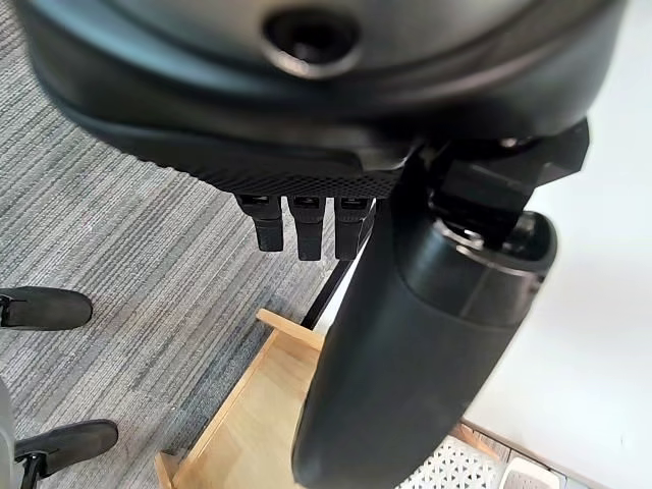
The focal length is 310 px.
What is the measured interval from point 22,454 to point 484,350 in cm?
67.5

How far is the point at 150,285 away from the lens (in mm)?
588

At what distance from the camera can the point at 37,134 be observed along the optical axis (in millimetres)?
487

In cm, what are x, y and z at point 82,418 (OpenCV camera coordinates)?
(-45.9, 28.9, 54.3)

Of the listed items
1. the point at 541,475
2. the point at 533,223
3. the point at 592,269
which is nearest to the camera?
the point at 533,223

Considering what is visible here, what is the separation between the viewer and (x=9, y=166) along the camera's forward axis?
0.472m

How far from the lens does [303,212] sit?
14.8cm

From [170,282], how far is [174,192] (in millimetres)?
176

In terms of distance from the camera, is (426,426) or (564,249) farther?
(564,249)

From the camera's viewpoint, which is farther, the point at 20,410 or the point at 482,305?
the point at 20,410

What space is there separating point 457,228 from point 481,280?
0.041ft

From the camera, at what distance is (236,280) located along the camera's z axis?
678 mm

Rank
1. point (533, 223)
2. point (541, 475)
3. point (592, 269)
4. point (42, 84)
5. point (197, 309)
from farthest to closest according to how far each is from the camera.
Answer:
point (197, 309)
point (592, 269)
point (541, 475)
point (533, 223)
point (42, 84)

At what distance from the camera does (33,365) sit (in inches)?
19.78

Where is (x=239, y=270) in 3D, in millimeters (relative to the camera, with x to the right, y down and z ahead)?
(-223, 33, 681)

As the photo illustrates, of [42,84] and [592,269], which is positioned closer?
[42,84]

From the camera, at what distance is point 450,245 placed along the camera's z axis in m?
0.065

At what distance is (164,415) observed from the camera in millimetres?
620

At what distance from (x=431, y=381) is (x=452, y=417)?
16 mm

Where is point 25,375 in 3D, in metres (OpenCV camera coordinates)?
(-0.517, 0.197, 0.498)

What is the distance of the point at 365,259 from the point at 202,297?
634 millimetres

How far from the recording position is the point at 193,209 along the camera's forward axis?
0.616 m

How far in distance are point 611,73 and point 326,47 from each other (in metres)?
0.848
